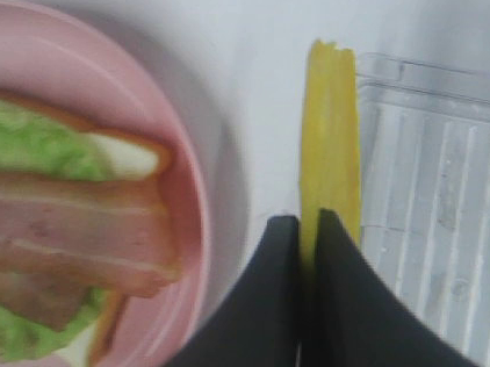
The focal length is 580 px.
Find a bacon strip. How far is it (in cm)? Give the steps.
Position in the image: (92, 232)
Endpoints: (45, 273), (52, 179)
Span in pixels = √((52 − 45)² + (273 − 179)²) = 94 px
Physical span ≈ 4.0 cm
Depth = focal length × physical span ÷ span in pixels = 580 × 4.0 ÷ 94 = 24.7 cm
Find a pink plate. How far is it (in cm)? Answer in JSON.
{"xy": [28, 49], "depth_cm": 27.6}
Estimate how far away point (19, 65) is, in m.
0.279
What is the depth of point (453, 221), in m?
0.269
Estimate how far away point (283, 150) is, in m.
0.276
